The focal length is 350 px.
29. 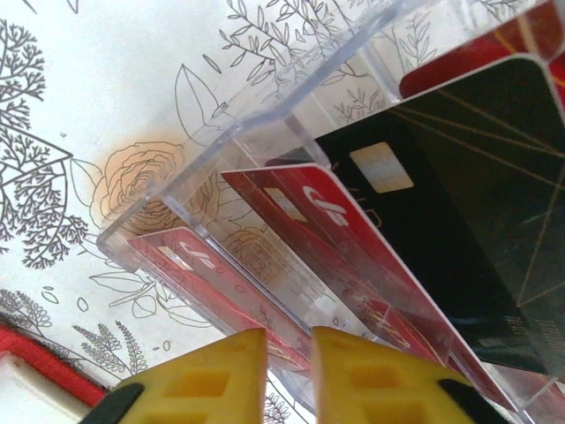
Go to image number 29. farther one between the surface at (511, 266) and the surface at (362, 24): the surface at (362, 24)
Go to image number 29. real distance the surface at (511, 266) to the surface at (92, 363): 13.9 cm
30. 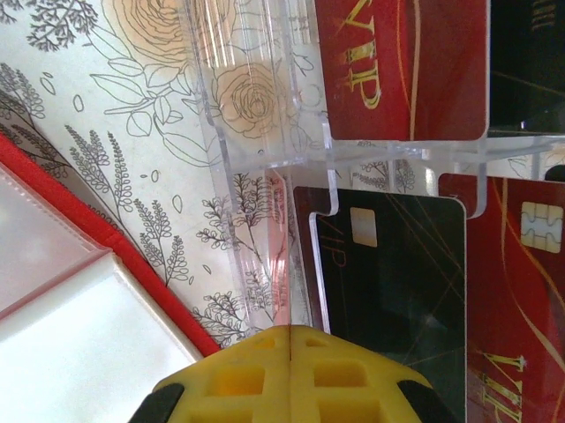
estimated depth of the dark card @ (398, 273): 9.1 cm
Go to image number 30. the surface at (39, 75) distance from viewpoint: 11.3 cm
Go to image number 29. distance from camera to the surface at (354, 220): 6.0 cm
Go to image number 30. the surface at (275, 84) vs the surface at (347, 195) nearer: the surface at (347, 195)
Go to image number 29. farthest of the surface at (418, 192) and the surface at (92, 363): the surface at (92, 363)
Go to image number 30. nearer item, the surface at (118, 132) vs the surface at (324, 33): the surface at (324, 33)
